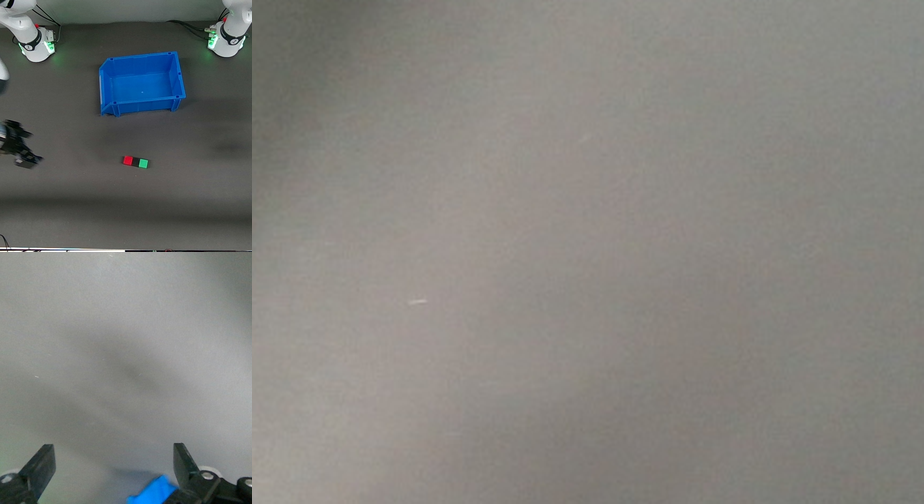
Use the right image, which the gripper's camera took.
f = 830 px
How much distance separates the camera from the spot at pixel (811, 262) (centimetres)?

50.9 centimetres.

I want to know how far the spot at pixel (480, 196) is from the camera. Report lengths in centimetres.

48.8 centimetres.

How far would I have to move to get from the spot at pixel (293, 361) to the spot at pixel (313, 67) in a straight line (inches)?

7.0 inches.

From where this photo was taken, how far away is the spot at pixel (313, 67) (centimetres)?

46.5 centimetres.

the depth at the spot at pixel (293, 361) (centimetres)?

50.7 centimetres.

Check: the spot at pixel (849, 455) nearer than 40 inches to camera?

Yes.

